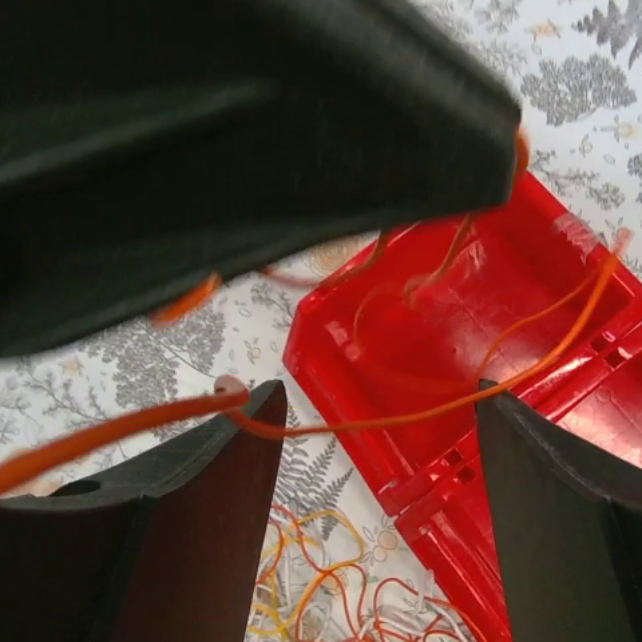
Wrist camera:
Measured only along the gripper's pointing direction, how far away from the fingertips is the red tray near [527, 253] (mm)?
163 mm
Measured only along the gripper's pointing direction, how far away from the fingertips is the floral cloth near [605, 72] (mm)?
281 mm
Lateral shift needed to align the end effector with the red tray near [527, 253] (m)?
right: 0.089 m
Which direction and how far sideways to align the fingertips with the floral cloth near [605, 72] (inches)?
right: 5.9 in
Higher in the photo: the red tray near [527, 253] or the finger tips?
the red tray near [527, 253]
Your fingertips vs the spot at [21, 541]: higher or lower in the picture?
higher
